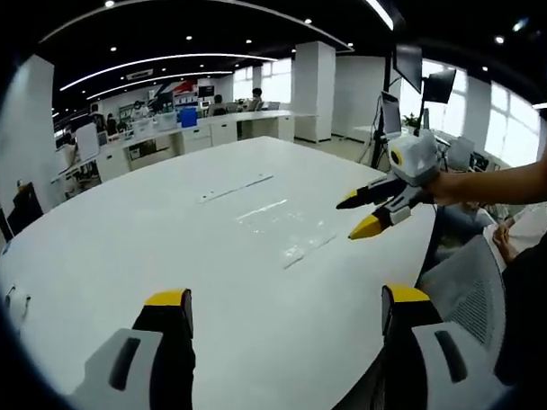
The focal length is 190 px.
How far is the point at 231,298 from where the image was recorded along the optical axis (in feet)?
0.960

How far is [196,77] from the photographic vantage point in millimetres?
5746

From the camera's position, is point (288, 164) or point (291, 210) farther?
point (288, 164)

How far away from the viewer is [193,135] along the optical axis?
2.191 metres

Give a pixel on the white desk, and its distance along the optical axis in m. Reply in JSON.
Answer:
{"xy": [126, 255], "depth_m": 0.349}

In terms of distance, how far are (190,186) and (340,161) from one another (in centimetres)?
70.7

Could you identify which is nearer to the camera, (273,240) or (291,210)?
(273,240)

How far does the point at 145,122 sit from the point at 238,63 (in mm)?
5911

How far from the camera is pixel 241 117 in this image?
114.79 inches

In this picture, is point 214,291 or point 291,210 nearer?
point 214,291

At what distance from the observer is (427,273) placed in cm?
27.9

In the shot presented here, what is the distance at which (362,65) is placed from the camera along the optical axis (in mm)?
3630

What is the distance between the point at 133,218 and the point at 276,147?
0.869 m

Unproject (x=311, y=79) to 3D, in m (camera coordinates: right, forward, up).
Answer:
(0.868, 3.750, 2.979)

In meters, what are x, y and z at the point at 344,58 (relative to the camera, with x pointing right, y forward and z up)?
(1.909, 3.888, 4.095)

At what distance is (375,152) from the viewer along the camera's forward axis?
982 millimetres

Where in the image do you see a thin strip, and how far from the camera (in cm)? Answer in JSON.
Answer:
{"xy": [236, 189], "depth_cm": 62.9}

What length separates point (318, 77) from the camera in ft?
11.846

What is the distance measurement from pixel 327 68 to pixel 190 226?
4.879 metres
